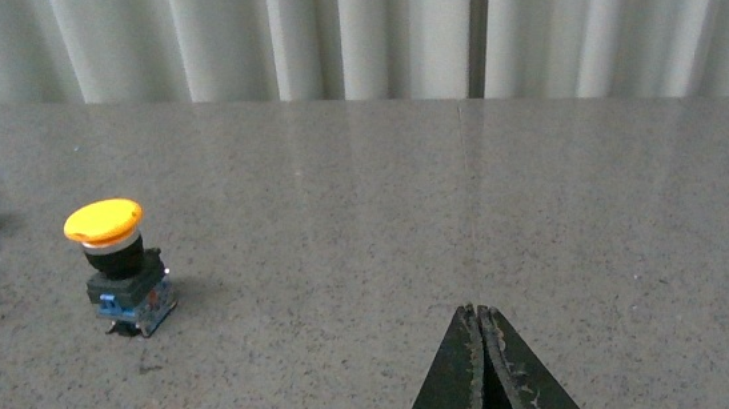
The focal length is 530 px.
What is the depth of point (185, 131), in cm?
58.3
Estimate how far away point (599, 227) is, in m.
0.413
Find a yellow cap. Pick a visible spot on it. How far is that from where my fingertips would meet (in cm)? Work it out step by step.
Where the fingertips would meet: at (456, 322), depth ≈ 10.0 cm
Yellow cap: at (104, 223), depth ≈ 28.3 cm
Ahead = object depth - fingertip depth = 28.3 - 10.0 = 18.3 cm
Right of the fingertips ≈ -17.4 cm
Down from the fingertips ≈ -1.2 cm
Total distance = √(ahead² + right² + down²) = √(18.3² + (-17.4)² + (-1.2)²) = 25.3 cm
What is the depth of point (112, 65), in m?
0.660
